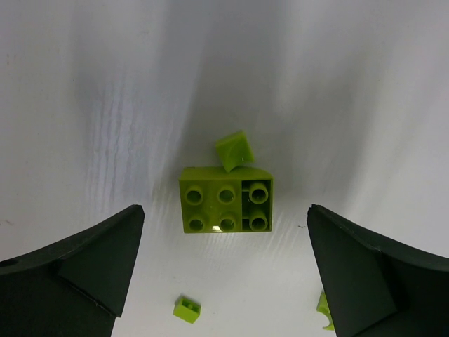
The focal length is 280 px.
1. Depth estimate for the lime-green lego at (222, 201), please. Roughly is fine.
14 cm
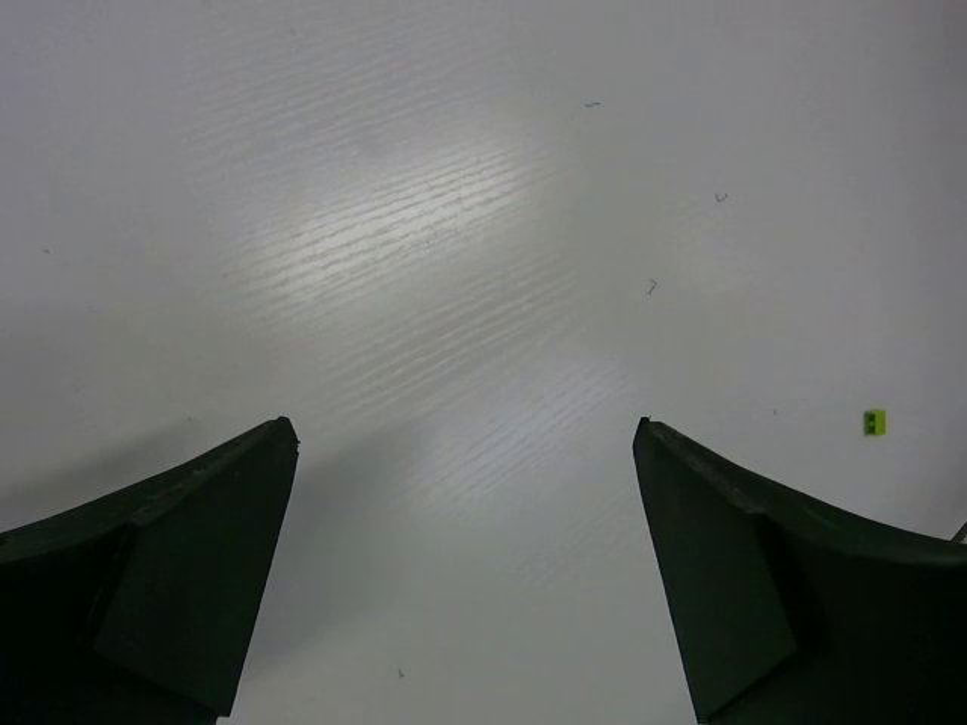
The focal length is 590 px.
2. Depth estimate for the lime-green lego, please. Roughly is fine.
37 cm
